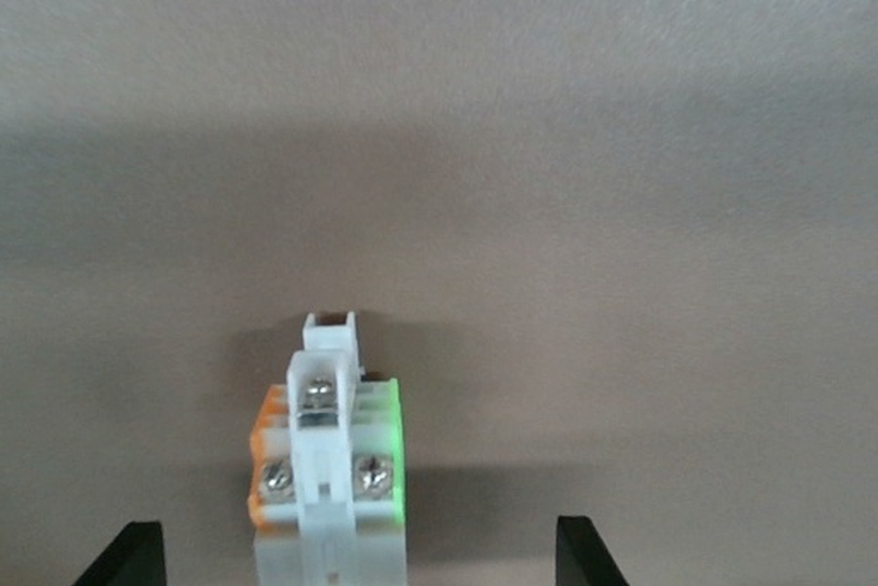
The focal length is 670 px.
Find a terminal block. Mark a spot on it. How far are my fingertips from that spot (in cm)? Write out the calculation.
Where the fingertips would meet: at (364, 534), depth ≈ 16.4 cm
Terminal block: at (326, 497), depth ≈ 12.5 cm
Ahead = object depth − fingertip depth = 12.5 − 16.4 = -3.9 cm
Right of the fingertips ≈ -0.5 cm
Down from the fingertips ≈ -2.2 cm
Distance = √(ahead² + right² + down²) = √((-3.9)² + (-0.5)² + (-2.2)²) = 4.5 cm
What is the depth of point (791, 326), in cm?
15.4
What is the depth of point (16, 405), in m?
0.154
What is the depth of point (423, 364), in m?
0.154
